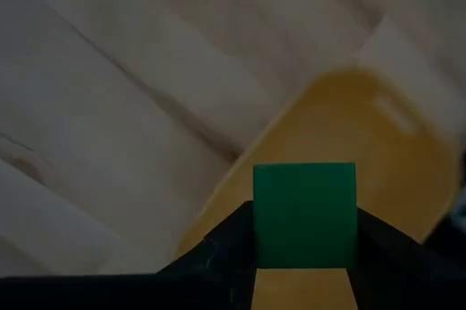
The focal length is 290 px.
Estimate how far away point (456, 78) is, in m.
0.22
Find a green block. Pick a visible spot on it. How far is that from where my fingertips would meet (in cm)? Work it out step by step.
Where the fingertips would meet: pixel (303, 214), depth ≈ 10.9 cm
Green block: pixel (304, 193), depth ≈ 8.3 cm
Ahead = object depth − fingertip depth = 8.3 − 10.9 = -2.6 cm
Right of the fingertips ≈ -0.2 cm
Down from the fingertips ≈ -1.1 cm
Distance = √(ahead² + right² + down²) = √((-2.6)² + (-0.2)² + (-1.1)²) = 2.8 cm
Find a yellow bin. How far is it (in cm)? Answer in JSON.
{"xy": [352, 122], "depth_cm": 19.7}
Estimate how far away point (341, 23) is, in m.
0.20
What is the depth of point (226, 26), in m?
0.19
